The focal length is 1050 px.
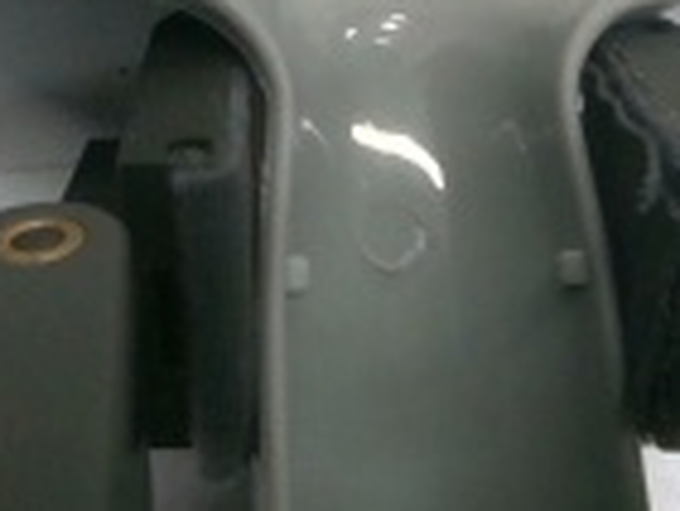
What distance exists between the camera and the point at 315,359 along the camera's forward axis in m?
0.08

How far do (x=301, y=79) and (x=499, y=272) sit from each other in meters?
0.02

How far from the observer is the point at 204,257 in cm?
7.5

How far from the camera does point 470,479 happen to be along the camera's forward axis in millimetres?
80

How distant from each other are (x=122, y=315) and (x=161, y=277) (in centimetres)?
1.0

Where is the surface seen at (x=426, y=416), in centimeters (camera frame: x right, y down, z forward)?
(0.7, 1.2, 8.1)

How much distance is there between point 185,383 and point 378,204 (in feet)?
0.07

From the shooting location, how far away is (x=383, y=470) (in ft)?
0.26

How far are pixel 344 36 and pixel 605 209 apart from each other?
28mm

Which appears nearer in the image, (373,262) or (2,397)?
(2,397)

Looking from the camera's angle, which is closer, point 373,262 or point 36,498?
point 36,498

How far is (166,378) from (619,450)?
3.5 cm

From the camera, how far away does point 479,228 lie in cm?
8.7

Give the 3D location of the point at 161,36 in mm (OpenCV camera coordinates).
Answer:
(-16, -20, 95)

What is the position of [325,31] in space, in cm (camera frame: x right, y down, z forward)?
(-0.1, -2.0, 9.4)

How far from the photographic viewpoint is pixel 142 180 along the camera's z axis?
7.4cm

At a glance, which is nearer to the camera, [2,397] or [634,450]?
[2,397]

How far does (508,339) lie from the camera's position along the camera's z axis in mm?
84

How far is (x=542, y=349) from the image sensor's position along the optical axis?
0.273 feet

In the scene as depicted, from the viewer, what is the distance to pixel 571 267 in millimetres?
85
